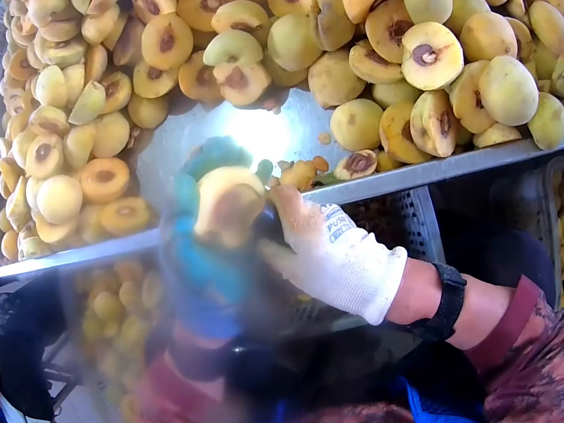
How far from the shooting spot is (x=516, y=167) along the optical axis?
54.1 cm

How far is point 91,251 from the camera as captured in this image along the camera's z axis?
0.34 meters

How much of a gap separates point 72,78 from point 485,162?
49.0 centimetres

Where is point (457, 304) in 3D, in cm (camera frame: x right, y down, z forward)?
(13.8, 7.1, 19.8)

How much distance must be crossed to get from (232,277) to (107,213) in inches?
8.37

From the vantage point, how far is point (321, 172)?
0.33 metres

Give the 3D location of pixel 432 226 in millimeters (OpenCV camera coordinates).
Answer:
(231, 23, 421)

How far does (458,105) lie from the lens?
23.2 cm

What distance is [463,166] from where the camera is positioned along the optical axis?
0.846 feet

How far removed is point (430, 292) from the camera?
20.0 cm

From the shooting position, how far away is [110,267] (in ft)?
1.83

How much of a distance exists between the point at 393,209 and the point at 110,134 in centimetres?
57.6

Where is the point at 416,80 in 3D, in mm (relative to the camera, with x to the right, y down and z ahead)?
(127, -119, 240)

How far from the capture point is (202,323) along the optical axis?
0.22 meters

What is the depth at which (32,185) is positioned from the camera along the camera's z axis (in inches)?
12.23
